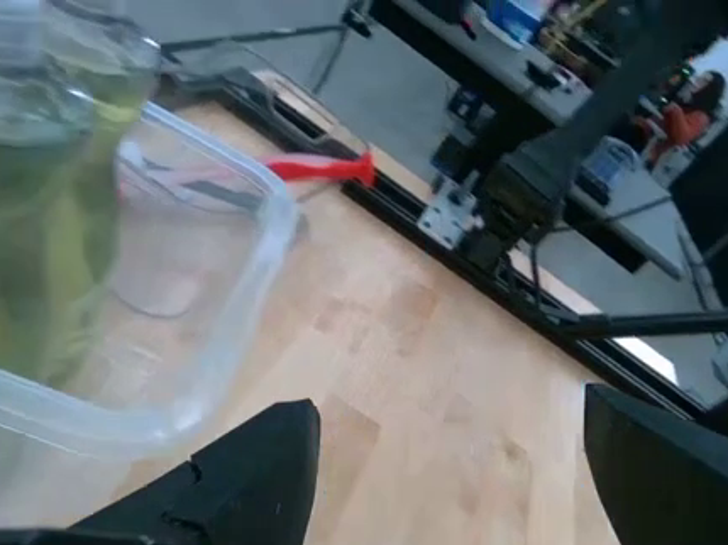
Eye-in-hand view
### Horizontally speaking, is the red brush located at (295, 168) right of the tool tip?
No.

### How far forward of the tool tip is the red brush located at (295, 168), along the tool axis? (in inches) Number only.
14.7

